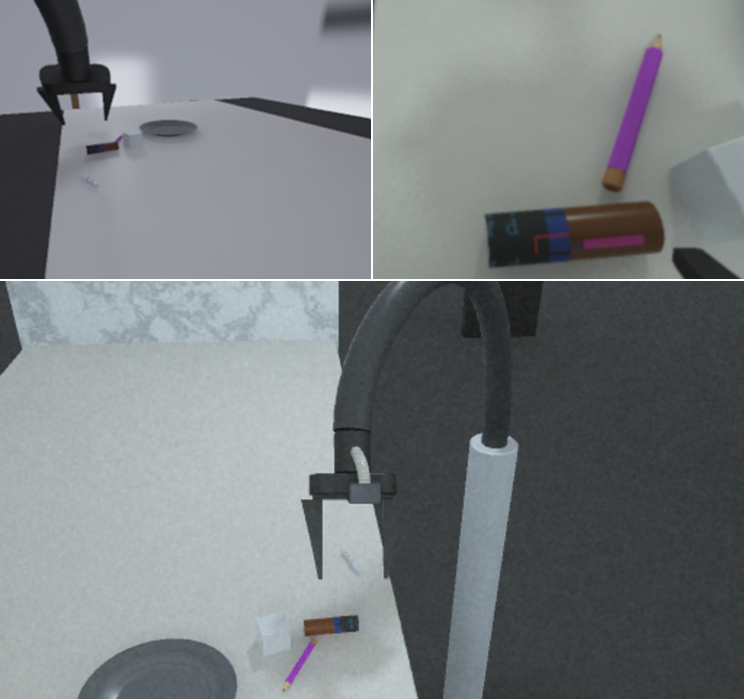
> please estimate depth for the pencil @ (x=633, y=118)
198mm.
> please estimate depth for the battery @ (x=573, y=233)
163mm.
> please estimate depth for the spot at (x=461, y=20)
206mm.
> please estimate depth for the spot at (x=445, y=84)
192mm.
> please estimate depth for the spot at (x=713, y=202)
179mm.
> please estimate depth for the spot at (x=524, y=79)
202mm.
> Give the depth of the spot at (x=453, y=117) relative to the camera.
188mm.
